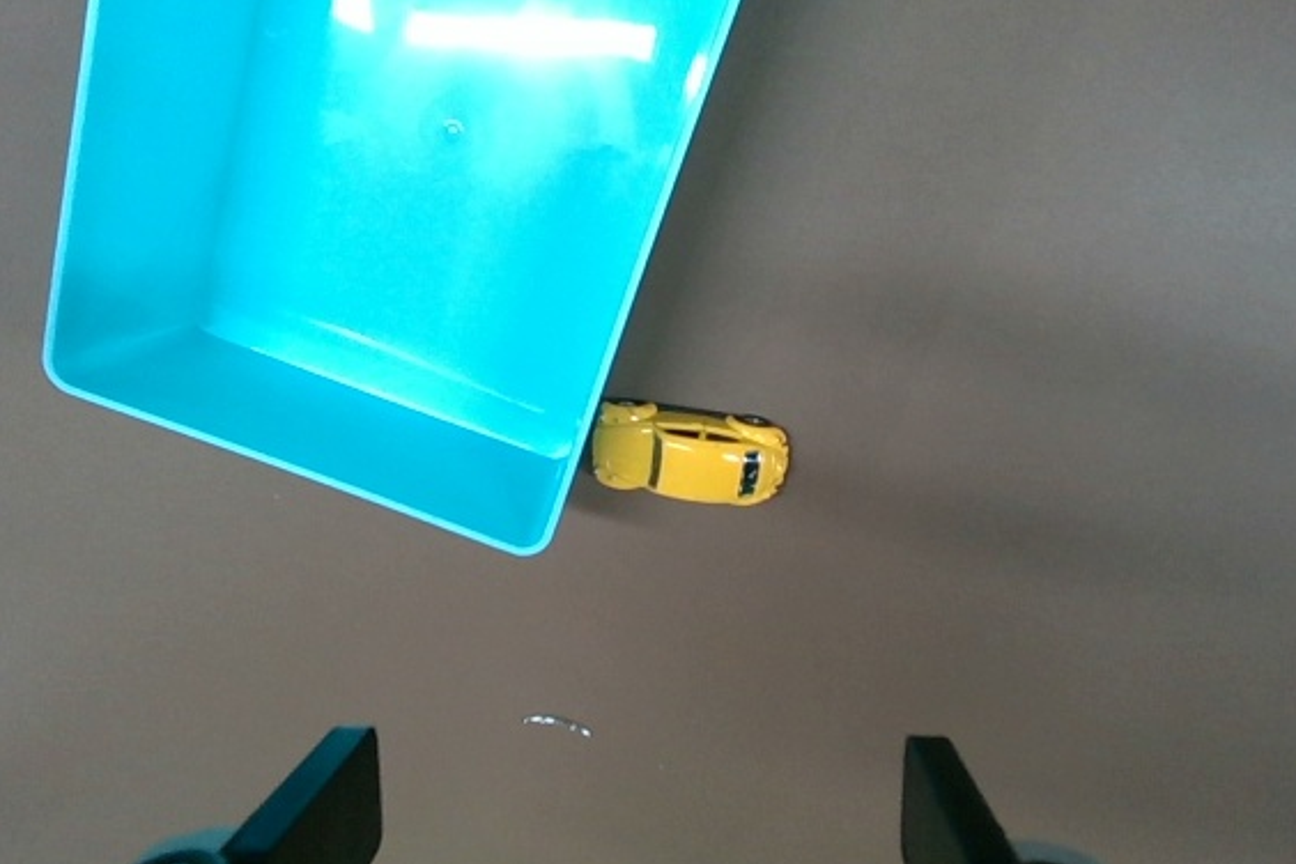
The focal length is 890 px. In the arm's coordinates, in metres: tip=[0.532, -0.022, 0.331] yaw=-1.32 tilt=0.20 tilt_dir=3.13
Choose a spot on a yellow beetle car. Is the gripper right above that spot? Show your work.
Yellow beetle car: at (699, 456)
Where the gripper would land: (710, 392)
Error right in the picture ≈ -0.005 m
Error up in the picture ≈ -0.027 m
Picture right, in the arm's axes = (cos(yaw), sin(yaw)) = (cos(-1.32), sin(-1.32)) = (0.248, -0.969)
Picture up, in the arm's axes = (-sin(yaw), cos(yaw)) = (0.969, 0.248)
Move = error right * picture right + error up * picture up = -0.005 * (0.248, -0.969) + (-0.027) * (0.969, 0.248) = (-0.027, -0.002) m
Target = tip + move = (0.532, -0.022) + (-0.027, -0.002) = (0.505, -0.024) m
Length of the move = sqrt((-0.027)^2 + (-0.002)^2) = 0.027 m
Lined up (within 0.02 m)? 0.027 >= 0.02, so no
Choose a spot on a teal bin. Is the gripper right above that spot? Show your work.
Teal bin: at (382, 118)
Where the gripper would land: (710, 392)
Error right in the picture ≈ -0.164 m
Error up in the picture ≈ 0.147 m
Picture right, in the arm's axes = (cos(yaw), sin(yaw)) = (cos(-1.32), sin(-1.32)) = (0.248, -0.969)
Picture up, in the arm's axes = (-sin(yaw), cos(yaw)) = (0.969, 0.248)
Move = error right * picture right + error up * picture up = -0.164 * (0.248, -0.969) + 0.147 * (0.969, 0.248) = (0.102, 0.195) m
Target = tip + move = (0.532, -0.022) + (0.102, 0.195) = (0.634, 0.173) m
Length of the move = sqrt(0.102^2 + 0.195^2) = 0.220 m
Lined up (within 0.02 m)? 0.220 >= 0.02, so no
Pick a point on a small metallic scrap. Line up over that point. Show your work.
Small metallic scrap: at (531, 720)
Where the gripper would land: (710, 392)
Error right in the picture ≈ -0.117 m
Error up in the picture ≈ -0.213 m
Picture right, in the arm's axes = (cos(yaw), sin(yaw)) = (cos(-1.32), sin(-1.32)) = (0.248, -0.969)
Picture up, in the arm's axes = (-sin(yaw), cos(yaw)) = (0.969, 0.248)
Move = error right * picture right + error up * picture up = -0.117 * (0.248, -0.969) + (-0.213) * (0.969, 0.248) = (-0.235, 0.061) m
Target = tip + move = (0.532, -0.022) + (-0.235, 0.061) = (0.297, 0.039) m
Length of the move = sqrt((-0.235)^2 + 0.061^2) = 0.243 m
Already lined up (within 0.02 m)? 0.243 >= 0.02, so no
